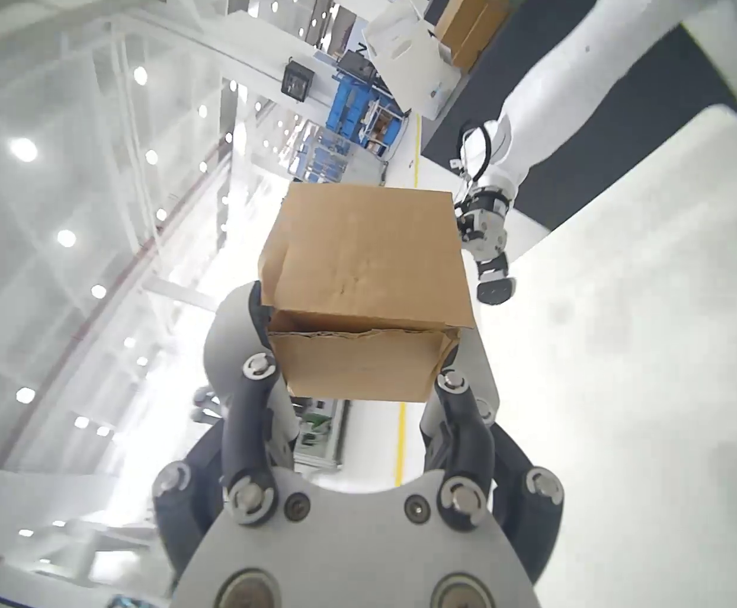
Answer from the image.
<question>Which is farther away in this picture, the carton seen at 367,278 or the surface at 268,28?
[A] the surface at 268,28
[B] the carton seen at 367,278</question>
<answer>A</answer>
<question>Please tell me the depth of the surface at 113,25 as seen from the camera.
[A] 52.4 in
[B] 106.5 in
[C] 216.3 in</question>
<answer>C</answer>
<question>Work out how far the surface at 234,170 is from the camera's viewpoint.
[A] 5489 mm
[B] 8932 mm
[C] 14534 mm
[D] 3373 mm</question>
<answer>B</answer>
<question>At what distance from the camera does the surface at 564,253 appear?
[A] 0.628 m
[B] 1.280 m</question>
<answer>A</answer>
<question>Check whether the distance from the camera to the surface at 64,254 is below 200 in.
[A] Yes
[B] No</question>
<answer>B</answer>
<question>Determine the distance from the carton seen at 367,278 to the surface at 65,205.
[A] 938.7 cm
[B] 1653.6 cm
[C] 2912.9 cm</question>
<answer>A</answer>
